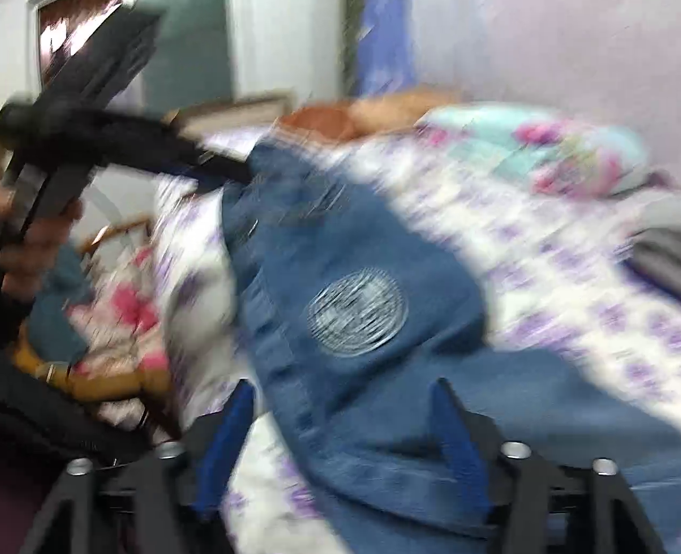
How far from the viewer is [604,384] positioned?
17.6 cm

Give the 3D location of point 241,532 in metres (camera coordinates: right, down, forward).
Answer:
(-0.052, 0.130, 0.126)

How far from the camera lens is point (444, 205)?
42.8 centimetres

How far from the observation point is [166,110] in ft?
4.26

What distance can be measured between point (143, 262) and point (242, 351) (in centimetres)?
60.7

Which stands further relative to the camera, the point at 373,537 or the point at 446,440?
the point at 373,537

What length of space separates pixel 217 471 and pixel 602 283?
0.39 meters

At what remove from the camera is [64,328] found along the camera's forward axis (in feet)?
1.54

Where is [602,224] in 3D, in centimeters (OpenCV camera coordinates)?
(40.7, -9.2, 39.0)

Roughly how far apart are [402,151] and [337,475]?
659 mm

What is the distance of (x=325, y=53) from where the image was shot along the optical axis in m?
1.48

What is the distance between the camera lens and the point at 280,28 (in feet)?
4.31

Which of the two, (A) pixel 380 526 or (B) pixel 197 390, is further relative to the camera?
(B) pixel 197 390

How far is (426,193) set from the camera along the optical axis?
468 mm

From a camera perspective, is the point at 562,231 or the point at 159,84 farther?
the point at 159,84

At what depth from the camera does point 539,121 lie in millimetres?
550

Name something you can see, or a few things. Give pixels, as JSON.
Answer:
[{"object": "pants", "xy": [395, 402]}]

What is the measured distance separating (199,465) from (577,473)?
3.81 inches
